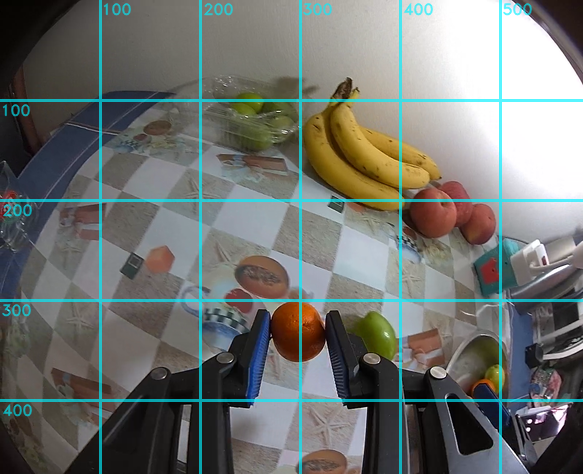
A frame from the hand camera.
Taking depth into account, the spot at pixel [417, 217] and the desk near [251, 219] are 22 centimeters apart.
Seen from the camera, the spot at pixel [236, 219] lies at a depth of 23 centimeters.
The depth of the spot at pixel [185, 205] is 22 centimeters.
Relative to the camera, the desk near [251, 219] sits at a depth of 23 centimeters.
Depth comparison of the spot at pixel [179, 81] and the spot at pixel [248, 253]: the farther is the spot at pixel [179, 81].
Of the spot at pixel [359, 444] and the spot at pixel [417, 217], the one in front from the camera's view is the spot at pixel [359, 444].
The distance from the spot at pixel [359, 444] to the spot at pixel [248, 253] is 23 centimeters.
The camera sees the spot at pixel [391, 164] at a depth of 24 centimeters.
